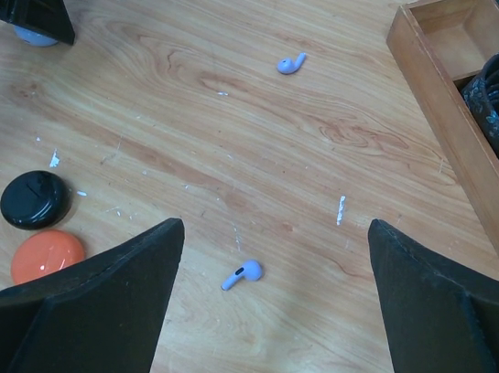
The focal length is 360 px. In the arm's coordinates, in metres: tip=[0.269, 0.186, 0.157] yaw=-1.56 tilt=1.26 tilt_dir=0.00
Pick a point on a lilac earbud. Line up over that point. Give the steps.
Lilac earbud: at (251, 271)
Where the gripper would land: (274, 276)
Offset right in the picture ≈ -0.018 m
Offset up in the picture ≈ 0.002 m
Picture right, in the arm's axes = (cos(yaw), sin(yaw)) = (cos(-1.56), sin(-1.56)) = (0.011, -1.000)
Picture up, in the arm's axes = (-sin(yaw), cos(yaw)) = (1.000, 0.011)
Move = offset right × picture right + offset up × picture up = -0.018 × (0.011, -1.000) + 0.002 × (1.000, 0.011) = (0.002, 0.018) m
Goal = tip + move = (0.269, 0.186) + (0.002, 0.018) = (0.271, 0.204) m
Length of the move = √(0.002² + 0.018²) = 0.018 m
Lined up before moving (within 0.02 m)? 0.018 < 0.02, so yes
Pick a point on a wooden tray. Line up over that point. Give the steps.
Wooden tray: at (440, 34)
Where the gripper would land: (274, 276)
Offset right in the picture ≈ 0.169 m
Offset up in the picture ≈ 0.247 m
Picture right, in the arm's axes = (cos(yaw), sin(yaw)) = (cos(-1.56), sin(-1.56)) = (0.011, -1.000)
Picture up, in the arm's axes = (-sin(yaw), cos(yaw)) = (1.000, 0.011)
Move = offset right × picture right + offset up × picture up = 0.169 × (0.011, -1.000) + 0.247 × (1.000, 0.011) = (0.249, -0.166) m
Goal = tip + move = (0.269, 0.186) + (0.249, -0.166) = (0.518, 0.020) m
Length of the move = √(0.249² + (-0.166)²) = 0.299 m
Lined up before moving (within 0.02 m)? 0.299 ≥ 0.02, so no
